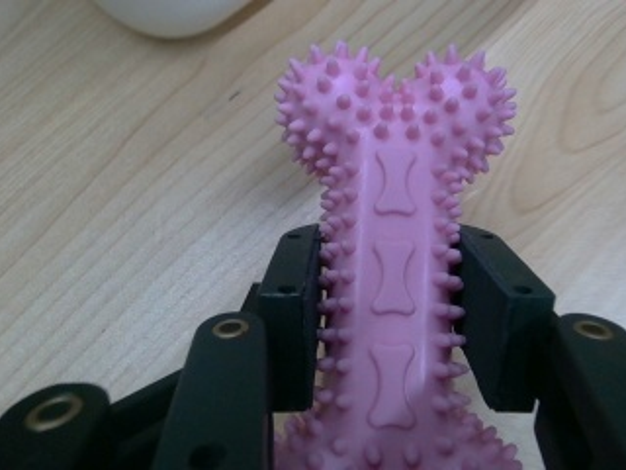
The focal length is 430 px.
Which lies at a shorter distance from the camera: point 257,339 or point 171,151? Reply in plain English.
Pretty sure it's point 257,339.
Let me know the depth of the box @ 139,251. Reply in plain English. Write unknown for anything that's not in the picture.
unknown
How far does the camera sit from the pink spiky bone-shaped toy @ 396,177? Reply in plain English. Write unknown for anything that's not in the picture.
The camera is 0.082 m from the pink spiky bone-shaped toy @ 396,177.
